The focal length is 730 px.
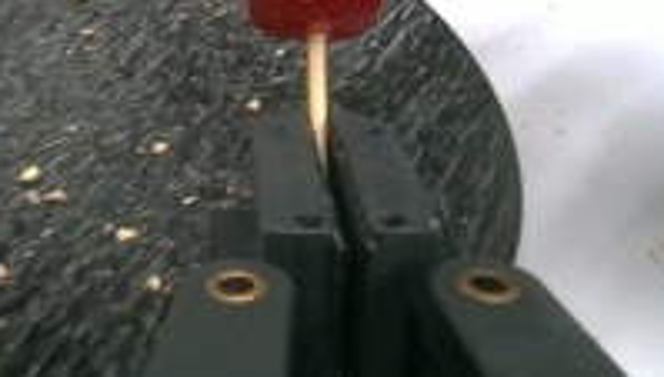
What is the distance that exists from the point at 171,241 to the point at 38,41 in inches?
3.15

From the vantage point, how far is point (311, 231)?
0.261 ft

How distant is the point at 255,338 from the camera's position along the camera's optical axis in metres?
0.065

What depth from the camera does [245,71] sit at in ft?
0.750

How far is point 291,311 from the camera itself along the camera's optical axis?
0.227 ft

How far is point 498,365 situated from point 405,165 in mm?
35

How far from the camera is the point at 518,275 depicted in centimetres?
7.6

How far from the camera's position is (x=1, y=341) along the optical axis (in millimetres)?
142

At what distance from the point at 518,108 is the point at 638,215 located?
0.177 ft

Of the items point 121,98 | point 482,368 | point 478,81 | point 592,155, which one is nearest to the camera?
point 482,368

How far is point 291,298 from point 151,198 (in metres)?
0.124

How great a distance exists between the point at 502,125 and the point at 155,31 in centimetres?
11.3

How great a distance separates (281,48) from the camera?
0.240 m

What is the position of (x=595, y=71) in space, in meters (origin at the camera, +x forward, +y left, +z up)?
(0.308, -0.107, 0.048)

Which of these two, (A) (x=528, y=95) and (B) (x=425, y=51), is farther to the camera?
(A) (x=528, y=95)

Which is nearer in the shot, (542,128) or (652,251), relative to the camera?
(652,251)

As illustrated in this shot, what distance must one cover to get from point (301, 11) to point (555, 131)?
197mm

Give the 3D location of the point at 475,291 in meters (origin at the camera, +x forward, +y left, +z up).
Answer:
(0.073, -0.014, -0.010)

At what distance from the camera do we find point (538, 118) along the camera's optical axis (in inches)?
10.86

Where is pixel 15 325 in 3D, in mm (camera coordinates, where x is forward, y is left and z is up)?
(147, 66, -29)

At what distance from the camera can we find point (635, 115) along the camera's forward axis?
0.297m

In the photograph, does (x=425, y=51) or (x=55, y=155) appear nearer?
(x=55, y=155)

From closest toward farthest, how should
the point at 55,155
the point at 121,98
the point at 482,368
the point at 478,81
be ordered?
the point at 482,368
the point at 55,155
the point at 121,98
the point at 478,81
